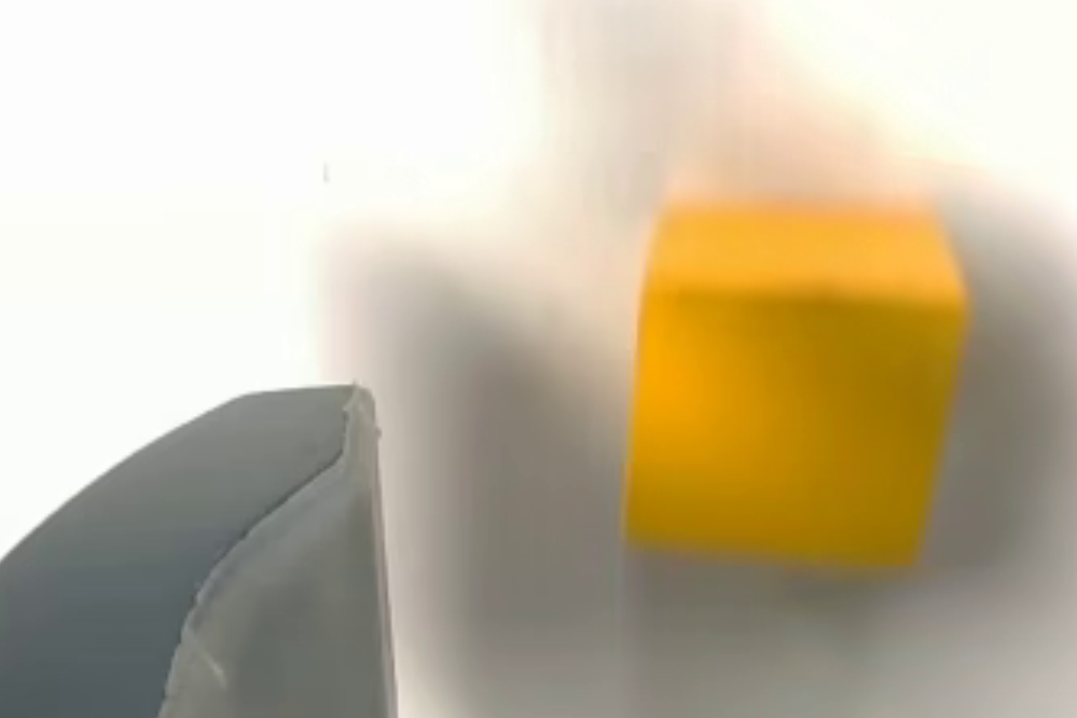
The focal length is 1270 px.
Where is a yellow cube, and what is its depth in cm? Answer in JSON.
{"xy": [803, 328], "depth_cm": 16.3}
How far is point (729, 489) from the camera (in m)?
0.176
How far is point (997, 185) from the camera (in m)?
0.184
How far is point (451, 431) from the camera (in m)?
0.226
